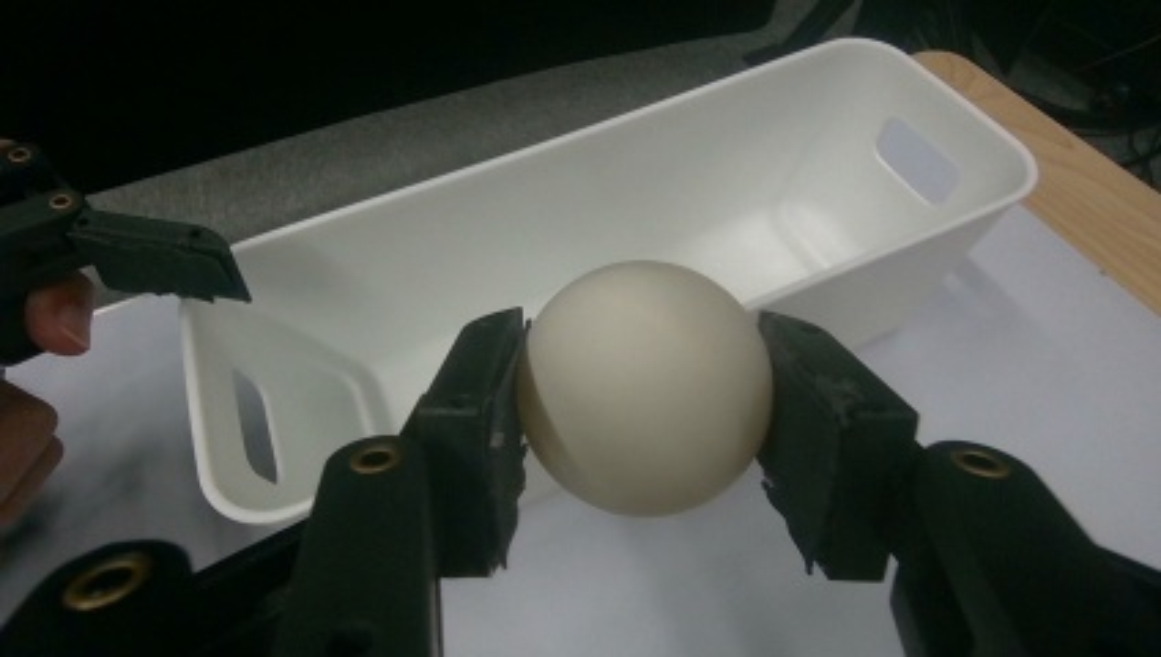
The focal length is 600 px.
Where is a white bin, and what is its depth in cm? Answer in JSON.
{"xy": [576, 234], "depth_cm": 26.1}
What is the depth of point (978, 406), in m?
0.256
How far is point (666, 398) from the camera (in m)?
0.072
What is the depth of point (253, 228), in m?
1.184
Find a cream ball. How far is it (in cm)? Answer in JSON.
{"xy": [644, 387], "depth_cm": 7.2}
